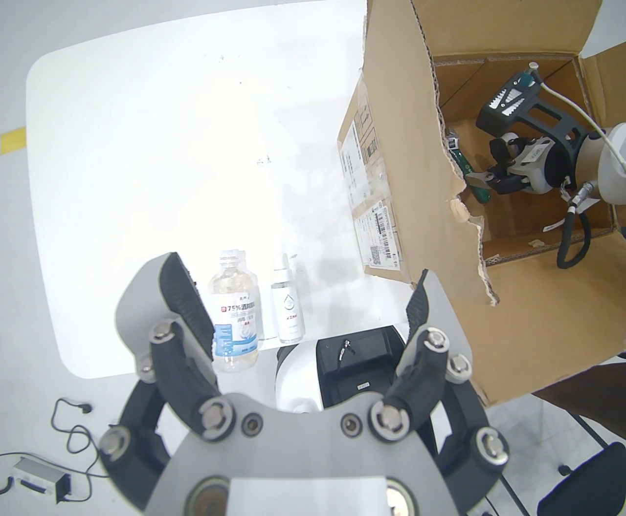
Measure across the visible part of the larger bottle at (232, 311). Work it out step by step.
Real span ≈ 17.8 cm
Endpoints: (231, 250), (233, 372)
Apparent span = sqrt((233 - 231)^2 + (372 - 250)^2) = 122 px
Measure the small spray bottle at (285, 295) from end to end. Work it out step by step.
Real span ≈ 14.5 cm
Endpoints: (279, 254), (293, 343)
Apparent span = sqrt((293 - 279)^2 + (343 - 254)^2) = 90 px
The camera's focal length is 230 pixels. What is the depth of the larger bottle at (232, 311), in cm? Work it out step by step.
Depth = focal length * real span / apparent span = 230 * 17.8 / 122 = 33.6 cm
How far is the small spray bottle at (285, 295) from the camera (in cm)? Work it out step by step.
Depth = focal length * real span / apparent span = 230 * 14.5 / 90 = 37.1 cm
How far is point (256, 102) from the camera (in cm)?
38.9
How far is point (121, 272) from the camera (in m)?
0.381
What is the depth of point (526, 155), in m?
0.291
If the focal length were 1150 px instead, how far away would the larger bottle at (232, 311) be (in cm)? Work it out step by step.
Depth = focal length * real span / apparent span = 1150 * 17.8 / 122 = 167.8 cm
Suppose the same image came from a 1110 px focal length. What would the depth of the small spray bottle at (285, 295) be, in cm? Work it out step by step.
Depth = focal length * real span / apparent span = 1110 * 14.5 / 90 = 178.8 cm
